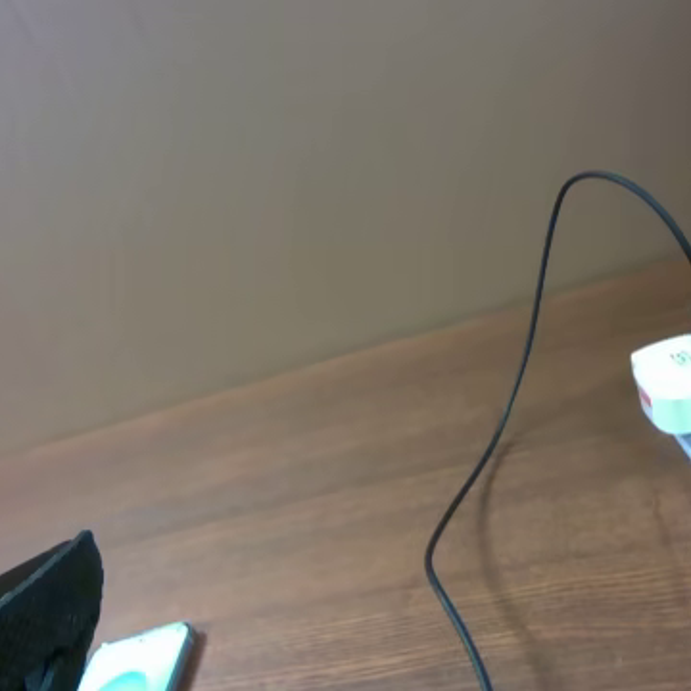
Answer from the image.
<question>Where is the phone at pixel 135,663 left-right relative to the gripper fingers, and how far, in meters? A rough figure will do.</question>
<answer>left by 0.15m</answer>
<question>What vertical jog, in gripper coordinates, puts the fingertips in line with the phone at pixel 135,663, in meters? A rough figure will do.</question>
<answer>down by 0.24m</answer>
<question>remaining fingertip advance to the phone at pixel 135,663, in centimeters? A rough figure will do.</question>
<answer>17cm</answer>
